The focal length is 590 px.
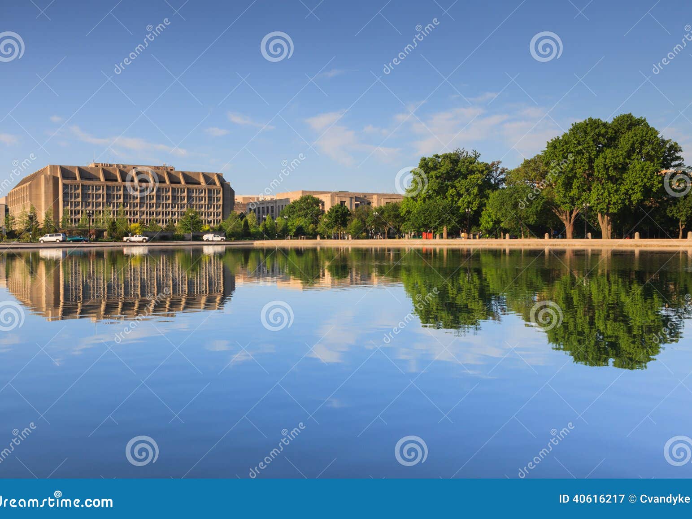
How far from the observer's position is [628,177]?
64.0 metres

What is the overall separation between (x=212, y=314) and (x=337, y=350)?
5.48m

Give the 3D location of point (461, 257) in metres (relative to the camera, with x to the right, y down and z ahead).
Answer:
(8.72, -0.13, 44.12)

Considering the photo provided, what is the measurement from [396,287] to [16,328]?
1260 cm

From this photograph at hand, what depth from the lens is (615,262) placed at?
3511cm

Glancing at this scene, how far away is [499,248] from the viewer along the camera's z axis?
6523cm

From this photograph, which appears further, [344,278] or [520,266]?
[520,266]

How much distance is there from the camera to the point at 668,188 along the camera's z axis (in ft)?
229

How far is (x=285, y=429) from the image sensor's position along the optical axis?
253 inches

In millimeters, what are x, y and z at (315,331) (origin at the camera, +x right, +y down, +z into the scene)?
(-658, 1536, 12443)

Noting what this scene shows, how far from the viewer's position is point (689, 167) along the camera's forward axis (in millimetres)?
73368

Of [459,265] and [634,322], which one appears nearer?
[634,322]

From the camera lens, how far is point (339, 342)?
11203 millimetres

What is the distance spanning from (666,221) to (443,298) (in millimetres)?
72636

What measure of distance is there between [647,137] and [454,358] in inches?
2566

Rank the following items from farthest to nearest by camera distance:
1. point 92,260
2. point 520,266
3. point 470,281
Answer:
point 92,260 → point 520,266 → point 470,281

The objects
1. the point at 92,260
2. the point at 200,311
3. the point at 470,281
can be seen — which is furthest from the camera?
the point at 92,260

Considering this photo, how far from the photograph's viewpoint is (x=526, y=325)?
12.7 metres

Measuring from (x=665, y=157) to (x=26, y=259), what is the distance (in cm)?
6733

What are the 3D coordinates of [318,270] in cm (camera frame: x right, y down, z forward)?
(-150, 62, 3206)

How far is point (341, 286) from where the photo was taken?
22203 millimetres

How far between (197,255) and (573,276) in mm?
34496

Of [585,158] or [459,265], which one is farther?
[585,158]
